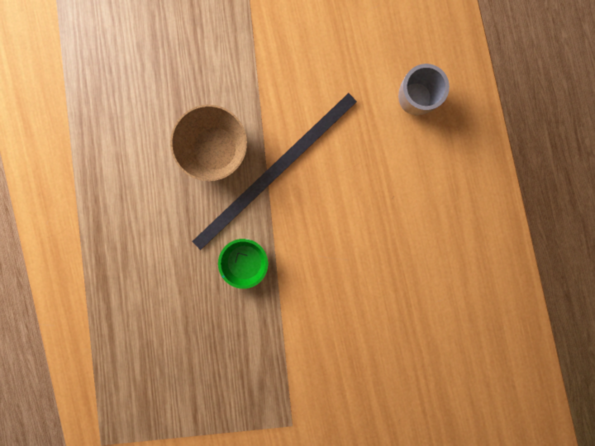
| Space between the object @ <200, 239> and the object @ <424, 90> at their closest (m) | 0.047 metres |
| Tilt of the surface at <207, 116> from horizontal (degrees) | 65° |
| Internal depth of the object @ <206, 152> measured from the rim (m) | 0.034 metres |
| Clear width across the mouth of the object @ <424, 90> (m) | 0.041 metres |
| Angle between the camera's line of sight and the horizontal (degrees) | 90° |
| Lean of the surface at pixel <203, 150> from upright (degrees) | 90° |
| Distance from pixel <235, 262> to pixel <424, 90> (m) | 0.293 metres |
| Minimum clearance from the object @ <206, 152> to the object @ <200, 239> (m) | 0.029 metres |
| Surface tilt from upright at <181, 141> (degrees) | 24° |
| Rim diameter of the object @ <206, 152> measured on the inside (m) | 0.078 metres |
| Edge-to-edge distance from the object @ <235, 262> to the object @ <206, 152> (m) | 0.069 metres |
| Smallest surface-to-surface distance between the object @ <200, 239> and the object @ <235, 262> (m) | 0.021 metres |
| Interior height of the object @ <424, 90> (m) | 0.038 metres |
